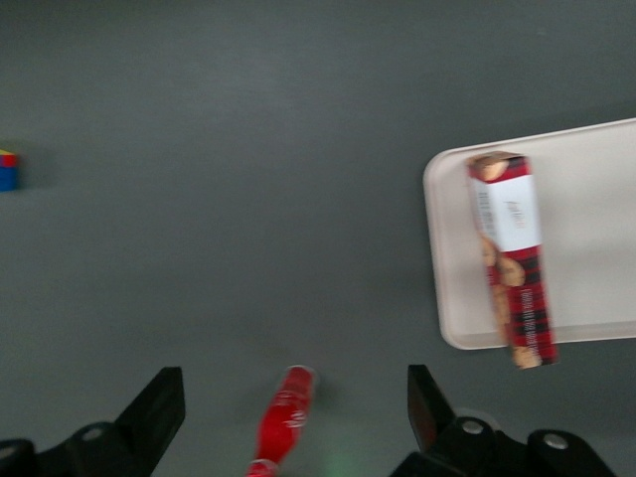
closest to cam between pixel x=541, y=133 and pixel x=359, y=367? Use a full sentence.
Between pixel x=359, y=367 and pixel x=541, y=133, the nearer to the camera turns out to be pixel x=541, y=133.
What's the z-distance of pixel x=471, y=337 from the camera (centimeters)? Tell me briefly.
The camera's distance to pixel x=471, y=337 comes out to 50.0 centimetres.
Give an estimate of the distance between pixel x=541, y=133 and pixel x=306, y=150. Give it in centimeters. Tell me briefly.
distance from pixel x=541, y=133 to pixel x=306, y=150 is roughly 26.3 centimetres
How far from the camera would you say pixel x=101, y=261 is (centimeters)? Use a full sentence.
From where the picture was taken, pixel x=101, y=261 is about 56.9 centimetres away.
